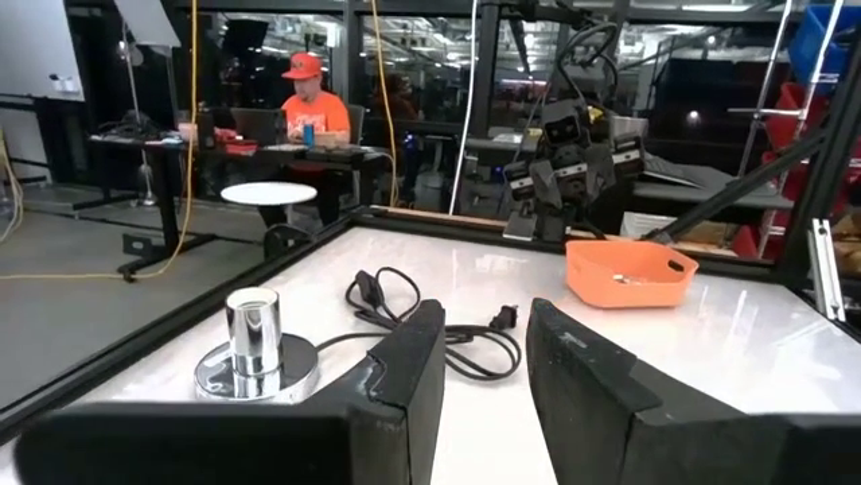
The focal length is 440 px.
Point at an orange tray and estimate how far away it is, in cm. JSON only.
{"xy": [611, 287], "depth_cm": 52.9}
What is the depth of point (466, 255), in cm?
70.0
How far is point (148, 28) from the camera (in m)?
2.940
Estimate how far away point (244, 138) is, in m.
2.348
